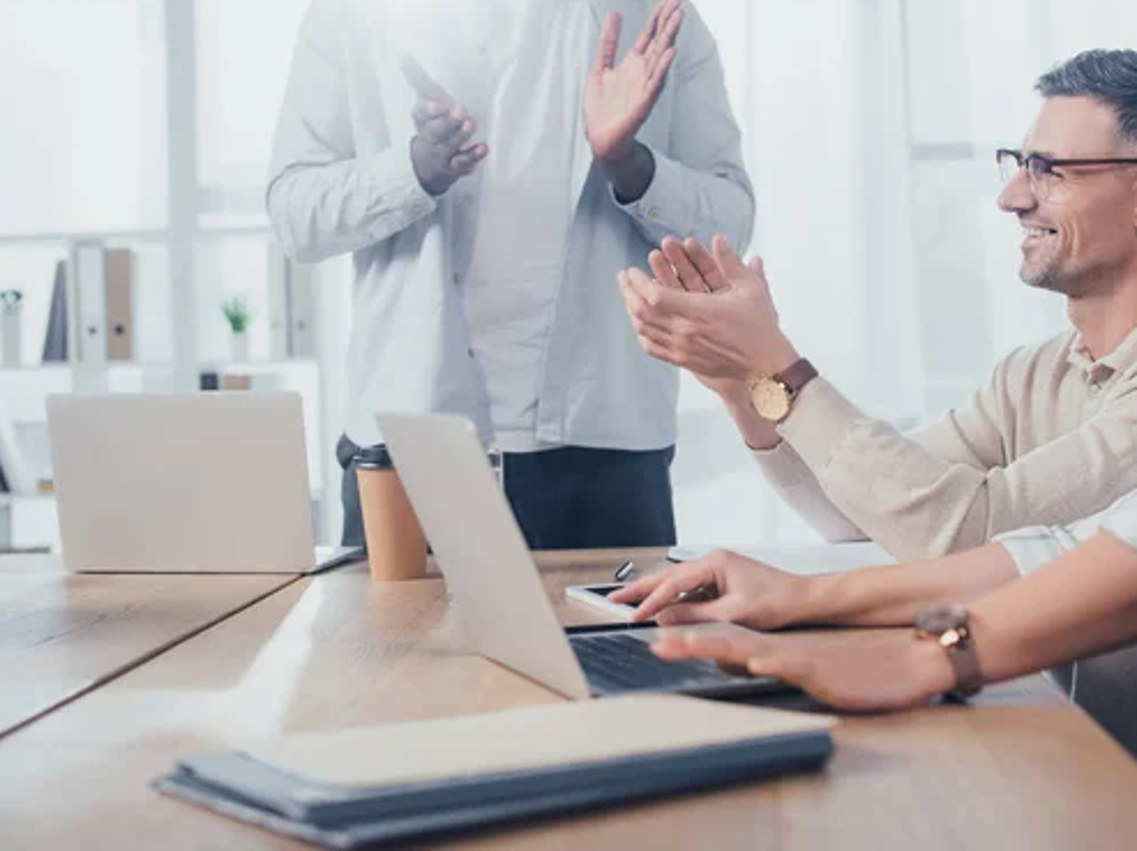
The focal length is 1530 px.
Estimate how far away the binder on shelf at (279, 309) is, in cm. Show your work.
Edge pixels: (277, 246), (277, 361)
True span ≈ 33.4 cm
Apparent span = 361 - 246 = 115 px
Distance = focal length × true span / apparent span = 1530 × 33.4 / 115 = 444.4 cm
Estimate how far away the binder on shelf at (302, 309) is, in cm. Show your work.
Edge pixels: (300, 265), (300, 357)
True span ≈ 26.9 cm
Apparent span = 357 - 265 = 92 px
Distance = focal length × true span / apparent span = 1530 × 26.9 / 92 = 447.4 cm
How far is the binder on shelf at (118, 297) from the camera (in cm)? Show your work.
Edge pixels: (117, 248), (121, 360)
True span ≈ 32.9 cm
Apparent span = √((121 - 117)² + (360 - 248)²) = 112 px
Distance = focal length × true span / apparent span = 1530 × 32.9 / 112 = 449.4 cm
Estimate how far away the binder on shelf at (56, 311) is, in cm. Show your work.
Edge pixels: (59, 260), (58, 363)
True span ≈ 30.0 cm
Apparent span = √((59 - 58)² + (363 - 260)²) = 103 px
Distance = focal length × true span / apparent span = 1530 × 30.0 / 103 = 445.6 cm
